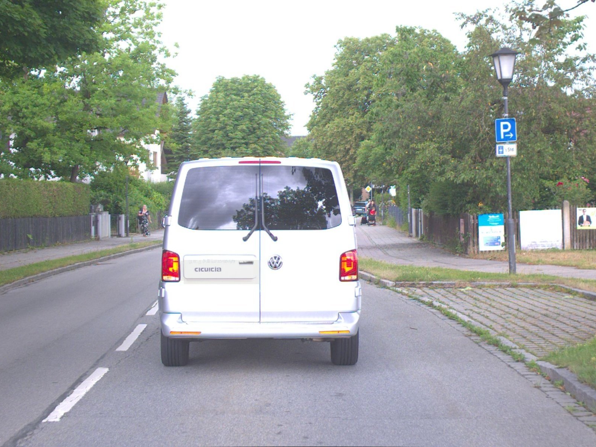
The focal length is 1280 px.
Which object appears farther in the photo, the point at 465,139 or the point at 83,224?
the point at 83,224

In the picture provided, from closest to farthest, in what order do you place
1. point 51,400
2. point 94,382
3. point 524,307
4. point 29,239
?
point 51,400 < point 94,382 < point 524,307 < point 29,239

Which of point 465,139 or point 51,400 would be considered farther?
point 465,139

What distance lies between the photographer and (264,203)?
1104cm

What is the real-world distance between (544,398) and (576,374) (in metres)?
0.81

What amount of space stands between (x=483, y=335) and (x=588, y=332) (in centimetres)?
121

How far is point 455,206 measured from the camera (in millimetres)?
35770

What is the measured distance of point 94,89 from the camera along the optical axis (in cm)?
5260

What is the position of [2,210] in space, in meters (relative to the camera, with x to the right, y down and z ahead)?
(-8.74, -0.39, 37.79)

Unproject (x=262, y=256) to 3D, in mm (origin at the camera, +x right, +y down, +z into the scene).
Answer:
(-302, 282, 10962)

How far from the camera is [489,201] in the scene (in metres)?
32.2

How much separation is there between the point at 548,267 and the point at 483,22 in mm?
6837

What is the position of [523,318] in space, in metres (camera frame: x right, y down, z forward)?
(2.93, 1.23, 16.61)

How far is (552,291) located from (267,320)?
36.4ft

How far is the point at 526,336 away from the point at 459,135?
17.6 m

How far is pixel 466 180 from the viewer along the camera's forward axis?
3046 centimetres

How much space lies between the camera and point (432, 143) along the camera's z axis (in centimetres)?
3185

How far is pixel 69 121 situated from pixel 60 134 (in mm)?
1862

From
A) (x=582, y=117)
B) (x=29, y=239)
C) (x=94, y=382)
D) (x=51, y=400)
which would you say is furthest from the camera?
(x=29, y=239)

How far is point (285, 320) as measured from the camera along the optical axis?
36.0 ft

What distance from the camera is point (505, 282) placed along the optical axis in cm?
2214

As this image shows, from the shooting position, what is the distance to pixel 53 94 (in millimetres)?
54871

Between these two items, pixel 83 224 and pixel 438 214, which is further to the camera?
pixel 83 224
